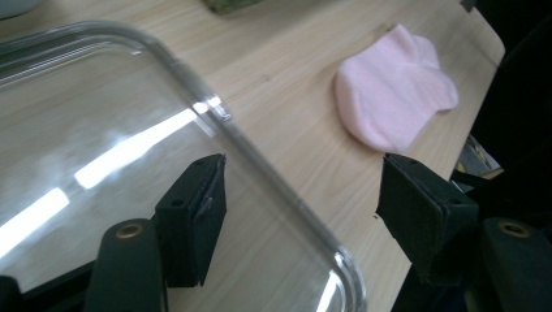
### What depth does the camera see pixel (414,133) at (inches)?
8.5

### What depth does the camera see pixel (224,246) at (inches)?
5.2

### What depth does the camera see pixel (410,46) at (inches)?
9.8

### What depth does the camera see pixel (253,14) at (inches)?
7.6

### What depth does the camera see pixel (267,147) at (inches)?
6.4

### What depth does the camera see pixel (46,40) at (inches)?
4.9

